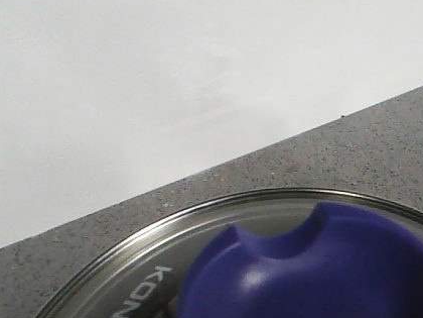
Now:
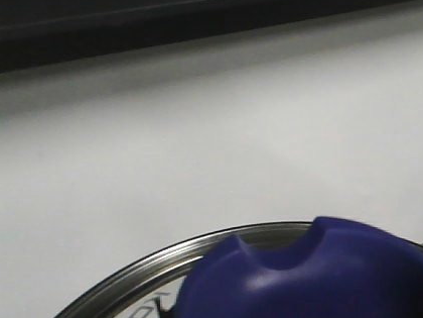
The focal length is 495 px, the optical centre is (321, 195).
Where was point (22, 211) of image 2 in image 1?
out of view
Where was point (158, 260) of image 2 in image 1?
moved
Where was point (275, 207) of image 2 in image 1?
[63, 57]
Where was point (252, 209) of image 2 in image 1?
[19, 56]
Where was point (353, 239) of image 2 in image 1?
moved
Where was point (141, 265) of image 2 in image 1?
moved
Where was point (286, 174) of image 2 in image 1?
[72, 2]
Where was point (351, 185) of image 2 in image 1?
[192, 36]
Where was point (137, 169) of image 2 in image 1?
out of view
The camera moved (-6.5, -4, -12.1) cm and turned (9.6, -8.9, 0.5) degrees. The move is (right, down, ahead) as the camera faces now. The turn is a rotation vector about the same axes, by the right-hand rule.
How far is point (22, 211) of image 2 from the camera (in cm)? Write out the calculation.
Match in image 1: out of view, so can't triangulate
Depth by eye ≈ 33.7 cm
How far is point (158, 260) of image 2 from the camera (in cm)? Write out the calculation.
Match in image 1: it moved, so can't triangulate
Depth by eye ≈ 19.2 cm
